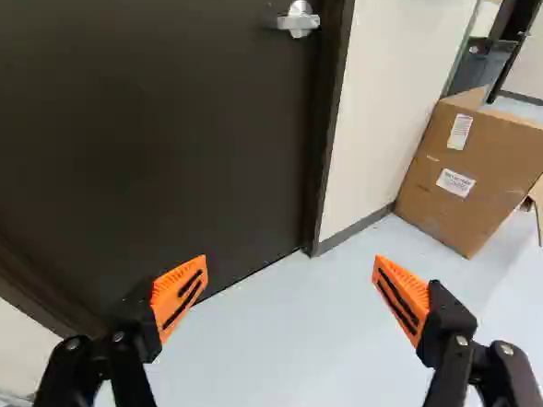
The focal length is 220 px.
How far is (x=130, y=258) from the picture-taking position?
730 millimetres

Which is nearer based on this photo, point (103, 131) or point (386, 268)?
point (386, 268)

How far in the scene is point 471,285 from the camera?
1018 millimetres

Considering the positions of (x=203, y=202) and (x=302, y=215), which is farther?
(x=302, y=215)

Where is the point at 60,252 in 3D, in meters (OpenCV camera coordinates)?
(-0.555, 0.131, 0.603)

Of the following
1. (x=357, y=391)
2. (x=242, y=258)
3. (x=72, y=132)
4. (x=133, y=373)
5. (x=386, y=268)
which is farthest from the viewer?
(x=242, y=258)

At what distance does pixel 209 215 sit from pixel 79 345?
704 mm

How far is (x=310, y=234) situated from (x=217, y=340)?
2.009ft

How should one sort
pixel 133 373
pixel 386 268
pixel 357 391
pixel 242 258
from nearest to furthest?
pixel 133 373, pixel 386 268, pixel 357 391, pixel 242 258

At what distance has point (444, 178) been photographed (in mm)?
1123

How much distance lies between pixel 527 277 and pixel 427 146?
0.87 meters

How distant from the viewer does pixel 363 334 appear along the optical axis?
86.0 cm

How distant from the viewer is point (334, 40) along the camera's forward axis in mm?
606

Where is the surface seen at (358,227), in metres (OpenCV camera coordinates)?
(0.522, 0.148, 1.297)

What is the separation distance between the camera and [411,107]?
0.96m

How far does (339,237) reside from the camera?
1237mm

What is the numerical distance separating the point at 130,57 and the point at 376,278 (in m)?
0.62

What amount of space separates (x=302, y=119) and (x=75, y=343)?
31.13 inches

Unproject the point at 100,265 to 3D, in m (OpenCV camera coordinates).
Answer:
(-0.517, 0.190, 0.694)

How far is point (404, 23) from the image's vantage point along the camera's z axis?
691mm

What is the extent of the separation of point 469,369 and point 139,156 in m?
0.69

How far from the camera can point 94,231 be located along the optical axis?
2.088ft
